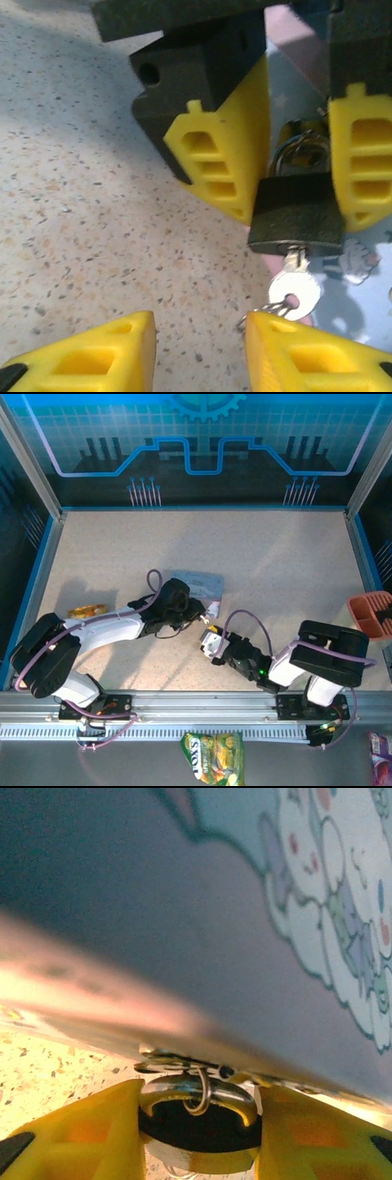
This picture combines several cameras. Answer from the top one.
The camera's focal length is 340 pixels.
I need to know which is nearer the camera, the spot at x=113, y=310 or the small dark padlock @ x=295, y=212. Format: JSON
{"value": "small dark padlock @ x=295, y=212"}
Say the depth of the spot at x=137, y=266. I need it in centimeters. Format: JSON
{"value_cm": 16.4}
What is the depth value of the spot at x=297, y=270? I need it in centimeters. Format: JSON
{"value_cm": 10.9}
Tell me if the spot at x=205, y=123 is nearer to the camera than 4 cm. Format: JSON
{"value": false}
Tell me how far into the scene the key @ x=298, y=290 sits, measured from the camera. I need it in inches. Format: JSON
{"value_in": 4.2}
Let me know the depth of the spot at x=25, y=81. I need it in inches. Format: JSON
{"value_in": 8.4}
